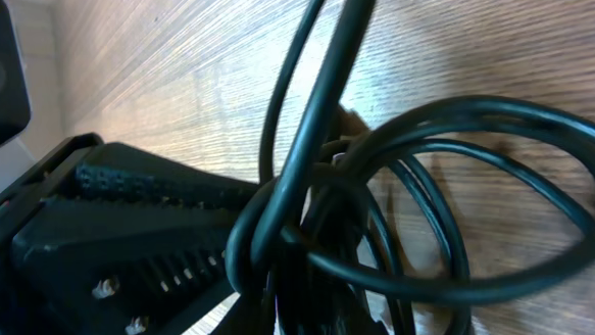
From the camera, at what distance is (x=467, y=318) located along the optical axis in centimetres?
14.5

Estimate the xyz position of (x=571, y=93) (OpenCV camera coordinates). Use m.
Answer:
(0.100, -0.027, 0.119)

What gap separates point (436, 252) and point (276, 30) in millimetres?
171

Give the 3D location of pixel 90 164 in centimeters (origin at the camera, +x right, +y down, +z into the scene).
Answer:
(-7.4, -0.1, 11.8)

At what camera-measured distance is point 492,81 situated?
5.38 inches

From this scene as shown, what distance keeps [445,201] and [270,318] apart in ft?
0.345

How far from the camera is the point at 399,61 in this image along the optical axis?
16.5 cm

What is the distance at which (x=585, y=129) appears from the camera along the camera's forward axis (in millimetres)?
112

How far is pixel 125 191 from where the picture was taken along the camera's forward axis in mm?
120

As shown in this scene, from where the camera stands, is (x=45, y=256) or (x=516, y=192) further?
(x=516, y=192)

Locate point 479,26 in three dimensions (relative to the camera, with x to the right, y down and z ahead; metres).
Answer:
(0.077, -0.060, 0.138)

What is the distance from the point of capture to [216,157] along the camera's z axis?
0.294 m

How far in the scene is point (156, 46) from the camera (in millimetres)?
361

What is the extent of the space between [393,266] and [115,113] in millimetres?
462

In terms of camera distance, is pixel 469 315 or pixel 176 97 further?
pixel 176 97

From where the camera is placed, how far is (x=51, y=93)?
0.731 metres

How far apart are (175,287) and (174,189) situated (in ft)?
0.109

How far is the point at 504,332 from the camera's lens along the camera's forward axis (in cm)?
14.3

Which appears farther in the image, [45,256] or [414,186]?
[414,186]

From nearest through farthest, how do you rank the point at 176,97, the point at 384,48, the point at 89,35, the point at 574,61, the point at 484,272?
1. the point at 574,61
2. the point at 484,272
3. the point at 384,48
4. the point at 176,97
5. the point at 89,35

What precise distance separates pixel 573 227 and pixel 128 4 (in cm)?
48.3

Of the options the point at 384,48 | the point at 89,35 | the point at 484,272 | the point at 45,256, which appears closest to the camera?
the point at 45,256

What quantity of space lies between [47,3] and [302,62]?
0.792m
